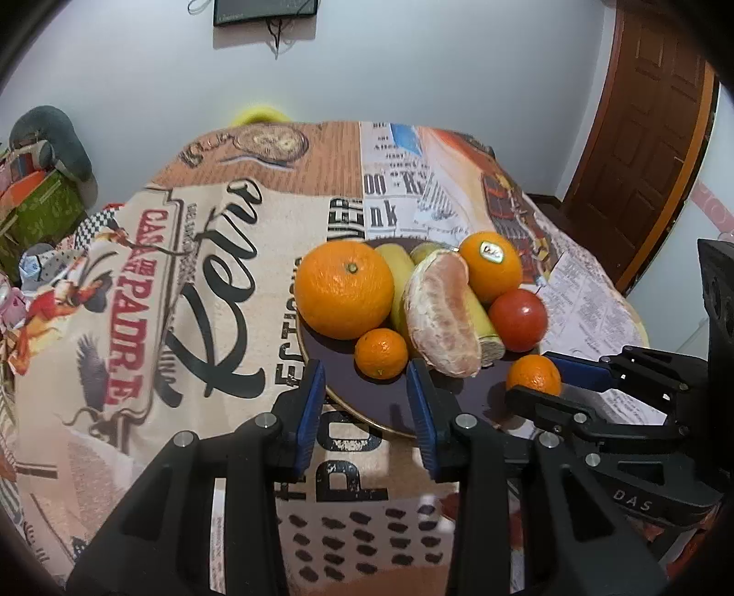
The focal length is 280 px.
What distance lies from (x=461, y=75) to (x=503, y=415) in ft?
4.86

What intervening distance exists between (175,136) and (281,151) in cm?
94.5

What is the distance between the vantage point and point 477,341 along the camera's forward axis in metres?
0.17

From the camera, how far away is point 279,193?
333mm

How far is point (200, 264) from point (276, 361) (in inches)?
4.66

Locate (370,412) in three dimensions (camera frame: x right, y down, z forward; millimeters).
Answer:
(2, 68, 155)

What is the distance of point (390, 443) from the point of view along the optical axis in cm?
15.8

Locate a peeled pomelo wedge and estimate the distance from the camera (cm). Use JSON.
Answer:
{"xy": [442, 316], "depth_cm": 15.8}

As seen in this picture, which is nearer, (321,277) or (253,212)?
(321,277)

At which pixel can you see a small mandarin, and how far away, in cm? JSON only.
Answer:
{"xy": [380, 353], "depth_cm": 16.7}

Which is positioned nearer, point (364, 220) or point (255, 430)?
point (255, 430)

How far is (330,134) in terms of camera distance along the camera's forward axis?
1.525 feet

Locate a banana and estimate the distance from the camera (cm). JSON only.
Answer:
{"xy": [486, 330], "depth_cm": 18.4}

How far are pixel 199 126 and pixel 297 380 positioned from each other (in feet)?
4.07

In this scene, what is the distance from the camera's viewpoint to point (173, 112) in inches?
30.63

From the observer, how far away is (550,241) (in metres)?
0.34

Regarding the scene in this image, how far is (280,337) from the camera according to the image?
7.88 inches

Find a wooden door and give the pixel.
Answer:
[642, 137]

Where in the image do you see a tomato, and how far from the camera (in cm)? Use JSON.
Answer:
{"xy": [518, 318], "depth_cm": 18.3}

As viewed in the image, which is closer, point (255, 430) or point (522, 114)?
point (255, 430)

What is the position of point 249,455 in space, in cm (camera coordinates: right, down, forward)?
(-3.1, 4.2, 6.1)

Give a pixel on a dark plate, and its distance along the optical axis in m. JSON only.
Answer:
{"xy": [348, 390], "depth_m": 0.166}

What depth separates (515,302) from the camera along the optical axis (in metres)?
0.19
